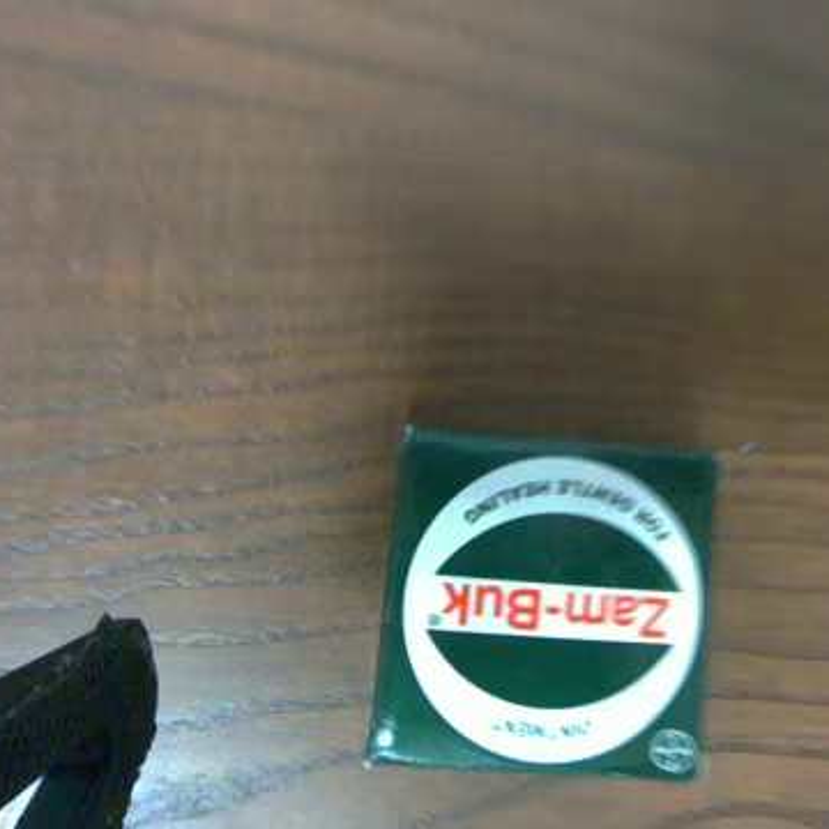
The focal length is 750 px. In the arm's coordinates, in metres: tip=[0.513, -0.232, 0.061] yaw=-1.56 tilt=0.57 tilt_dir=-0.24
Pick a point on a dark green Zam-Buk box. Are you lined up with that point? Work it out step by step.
Dark green Zam-Buk box: at (544, 595)
Where the gripper would land: (484, 630)
Gap right in the picture: about 0.011 m
Gap up in the picture: about 0.006 m
Picture right, in the arm's axes = (cos(yaw), sin(yaw)) = (cos(-1.56), sin(-1.56)) = (0.011, -1.000)
Picture up, in the arm's axes = (-sin(yaw), cos(yaw)) = (1.000, 0.011)
Move = gap right * picture right + gap up * picture up = 0.011 * (0.011, -1.000) + 0.006 * (1.000, 0.011) = (0.006, -0.011) m
Target = tip + move = (0.513, -0.232) + (0.006, -0.011) = (0.519, -0.243) m
Length of the move = sqrt(0.006^2 + (-0.011)^2) = 0.013 m
Lined up (within 0.02 m)? 0.013 < 0.02, so yes
